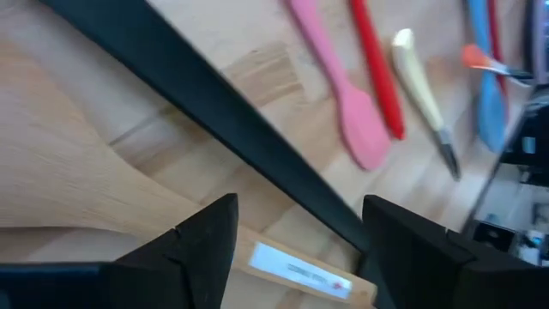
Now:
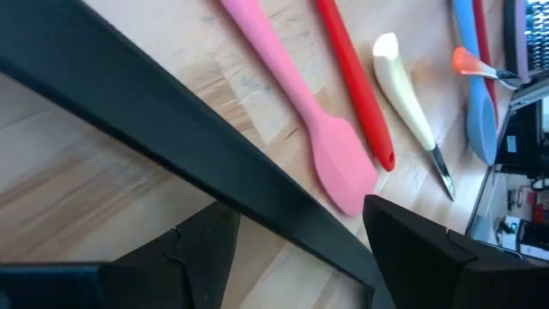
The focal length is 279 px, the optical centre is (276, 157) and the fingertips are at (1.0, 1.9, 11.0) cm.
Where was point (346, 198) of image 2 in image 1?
[366, 156]
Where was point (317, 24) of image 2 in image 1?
[352, 19]
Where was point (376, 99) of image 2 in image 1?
[392, 80]
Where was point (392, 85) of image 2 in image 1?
[406, 70]
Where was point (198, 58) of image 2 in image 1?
[271, 38]
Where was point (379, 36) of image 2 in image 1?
[399, 30]
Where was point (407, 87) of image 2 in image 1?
[420, 74]
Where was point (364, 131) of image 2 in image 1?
[381, 105]
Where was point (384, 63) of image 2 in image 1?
[401, 52]
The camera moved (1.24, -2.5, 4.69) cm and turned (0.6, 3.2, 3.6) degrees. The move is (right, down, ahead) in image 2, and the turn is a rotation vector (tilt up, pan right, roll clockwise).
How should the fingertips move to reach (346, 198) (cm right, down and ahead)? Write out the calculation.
In image 1: (366, 156)
Lens distortion: small
Without the rotation = (366, 156) rotated by (-0.6, -3.2, -3.6) degrees = (349, 154)
Shift in y = 154 - 198 = -44 px
Pixels from centre = 154 - 157 = -3 px
Depth = (focal length * move down - pixels from centre * move ahead) / shift = (279 * (-2.5) - (-3) * 4.69) / (-44) = (-697.5 - (-14.07)) / (-44) = -683.43 / (-44) = 15.5 cm
Right of the camera = (x - centre x) * depth / focal length = (346 - 276) * 15.5 / 279 = 3.9 cm
Down from the camera = (y - centre y) * depth / focal length = (198 - 157) * 15.5 / 279 = 2.3 cm
Offset = (right, down, depth) - fingertips = (3.9, 2.3, 15.5) - (1.0, 1.9, 11.0) = (2.9, 0.4, 4.5) cm
Between the fingers? no
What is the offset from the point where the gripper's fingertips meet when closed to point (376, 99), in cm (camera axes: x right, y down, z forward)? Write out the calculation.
In image 1: (392, 80)
Lens distortion: small
Without the rotation = (392, 80) rotated by (-0.6, -3.2, -3.6) degrees = (369, 78)
Shift in y = 78 - 99 = -21 px
Pixels from centre = 78 - 157 = -79 px
Depth = (focal length * move down - pixels from centre * move ahead) / shift = (279 * (-2.5) - (-79) * 4.69) / (-21) = (-697.5 - (-370.51)) / (-21) = -326.99 / (-21) = 15.6 cm
Right of the camera = (x - centre x) * depth / focal length = (376 - 276) * 15.6 / 279 = 5.6 cm
Down from the camera = (y - centre y) * depth / focal length = (99 - 157) * 15.6 / 279 = -3.2 cm
Offset = (right, down, depth) - fingertips = (5.6, -3.2, 15.6) - (1.0, 1.9, 11.0) = (4.6, -5.1, 4.6) cm
Between the fingers? no
